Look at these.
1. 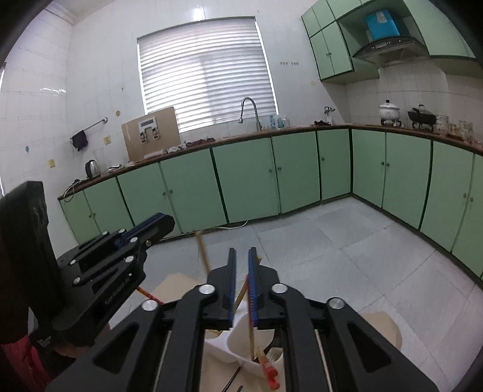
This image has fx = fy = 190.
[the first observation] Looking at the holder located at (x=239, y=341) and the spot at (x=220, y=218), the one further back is the spot at (x=220, y=218).
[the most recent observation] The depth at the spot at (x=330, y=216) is 156 centimeters.
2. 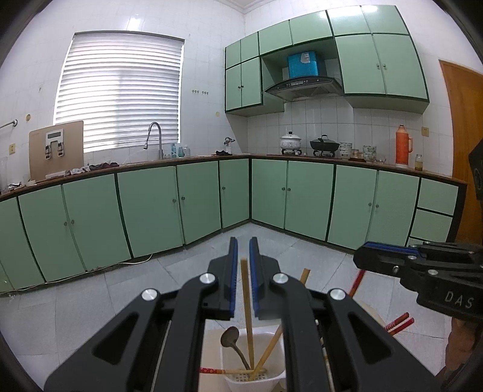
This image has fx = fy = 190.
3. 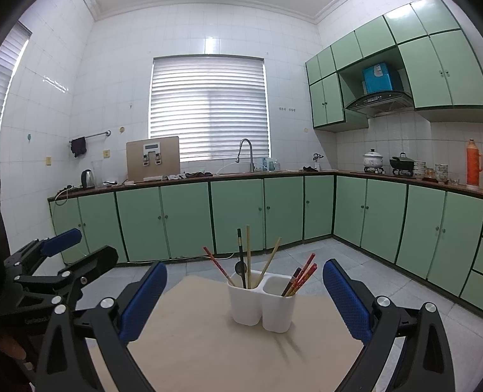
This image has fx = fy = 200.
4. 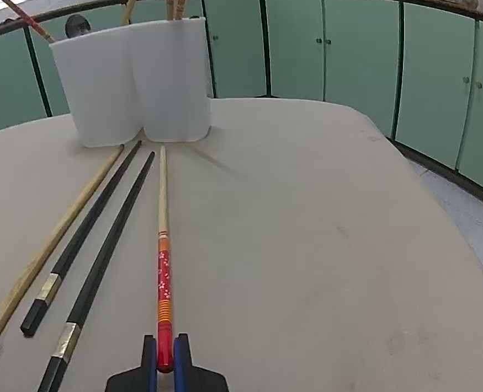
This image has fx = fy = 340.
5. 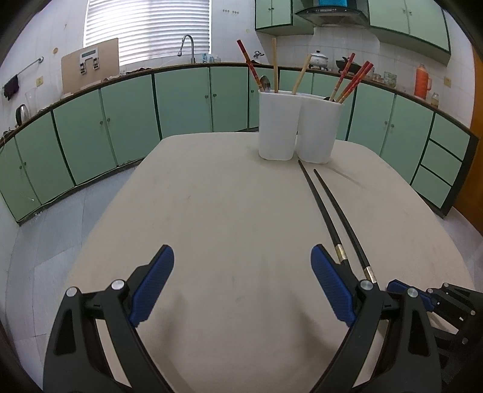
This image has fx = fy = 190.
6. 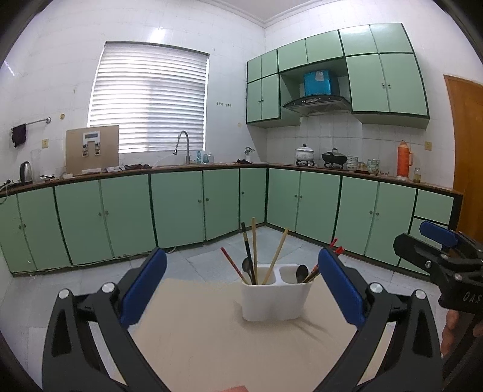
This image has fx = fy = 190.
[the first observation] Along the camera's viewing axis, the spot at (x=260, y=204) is 162 centimeters out.
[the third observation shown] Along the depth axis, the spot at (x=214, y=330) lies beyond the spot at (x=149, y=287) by 28 centimeters.
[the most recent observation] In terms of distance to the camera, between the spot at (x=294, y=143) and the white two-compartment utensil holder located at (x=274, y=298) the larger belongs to the spot at (x=294, y=143).
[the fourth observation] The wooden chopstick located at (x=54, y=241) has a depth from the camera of 19 centimeters.
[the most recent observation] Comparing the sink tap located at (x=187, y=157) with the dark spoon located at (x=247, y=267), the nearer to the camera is the dark spoon.
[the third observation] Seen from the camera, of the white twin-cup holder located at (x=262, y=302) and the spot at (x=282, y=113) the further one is the spot at (x=282, y=113).
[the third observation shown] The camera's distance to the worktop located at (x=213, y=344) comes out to 33 centimeters.
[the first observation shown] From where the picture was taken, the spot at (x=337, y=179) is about 170 centimeters away.
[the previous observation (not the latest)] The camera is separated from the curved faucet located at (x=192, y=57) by 150 centimeters.
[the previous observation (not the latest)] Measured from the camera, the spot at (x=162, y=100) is 124 centimeters away.
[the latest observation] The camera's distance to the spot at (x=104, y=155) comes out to 126 centimeters.
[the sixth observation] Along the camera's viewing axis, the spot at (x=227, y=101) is 232 centimeters out.
